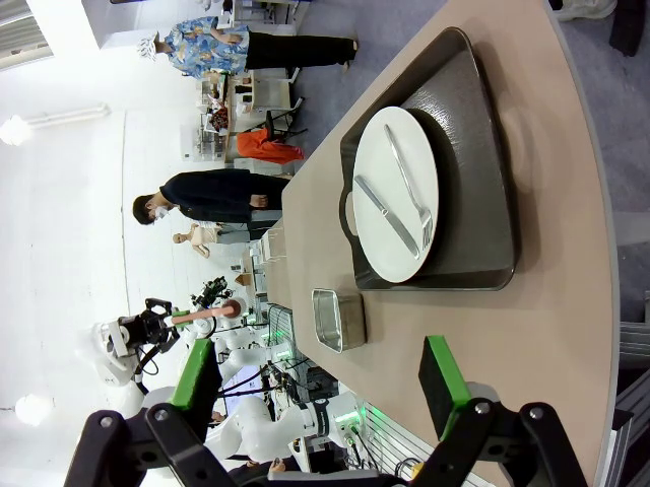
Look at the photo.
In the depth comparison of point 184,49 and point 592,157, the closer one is point 592,157.
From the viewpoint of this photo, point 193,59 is 2.2 m away.
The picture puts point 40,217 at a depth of 3.5 m.
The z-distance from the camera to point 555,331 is 0.3 m.
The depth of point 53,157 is 3.6 m.
